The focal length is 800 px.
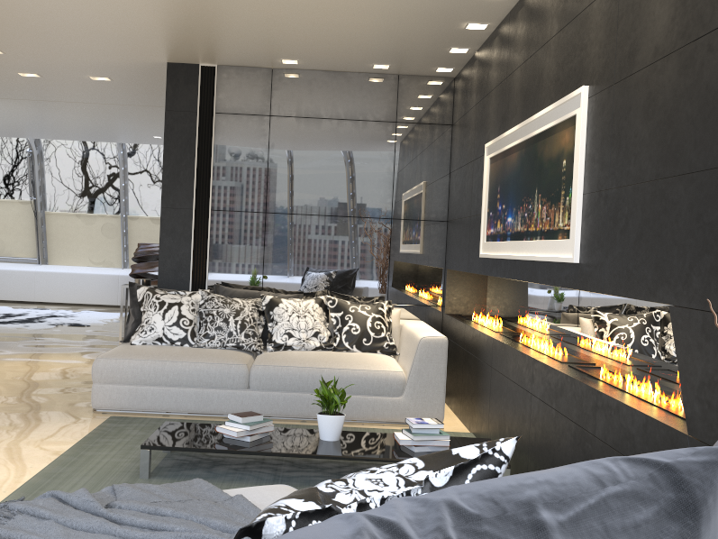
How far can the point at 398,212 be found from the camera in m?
7.29

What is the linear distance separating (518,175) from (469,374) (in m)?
1.80

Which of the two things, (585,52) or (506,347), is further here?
(506,347)

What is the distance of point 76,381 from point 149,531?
5222 mm

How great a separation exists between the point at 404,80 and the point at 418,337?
2542mm

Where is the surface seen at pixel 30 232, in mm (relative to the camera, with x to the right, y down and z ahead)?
(-6204, -688, 14851)

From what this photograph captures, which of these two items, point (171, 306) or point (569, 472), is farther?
point (171, 306)

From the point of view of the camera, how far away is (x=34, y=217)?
575 inches

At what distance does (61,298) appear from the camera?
1458 centimetres

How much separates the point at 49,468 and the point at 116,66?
14.1 feet

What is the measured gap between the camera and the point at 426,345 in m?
5.93

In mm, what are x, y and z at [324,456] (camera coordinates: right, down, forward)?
(-184, 999, 4272)

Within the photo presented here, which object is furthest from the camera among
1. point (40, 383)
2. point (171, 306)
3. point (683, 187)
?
point (40, 383)

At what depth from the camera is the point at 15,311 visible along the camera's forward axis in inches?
511

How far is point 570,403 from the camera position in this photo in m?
3.70

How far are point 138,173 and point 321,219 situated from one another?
27.6 ft

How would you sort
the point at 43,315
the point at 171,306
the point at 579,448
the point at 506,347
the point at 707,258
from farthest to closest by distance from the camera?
1. the point at 43,315
2. the point at 171,306
3. the point at 506,347
4. the point at 579,448
5. the point at 707,258

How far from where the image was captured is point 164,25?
5.92 m

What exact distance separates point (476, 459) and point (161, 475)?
320 cm

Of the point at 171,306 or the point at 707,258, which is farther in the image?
the point at 171,306

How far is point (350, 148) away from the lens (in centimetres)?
724

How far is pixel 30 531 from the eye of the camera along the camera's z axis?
2.21 metres

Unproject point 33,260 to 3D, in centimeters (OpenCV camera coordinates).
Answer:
(-616, -18, 1492)
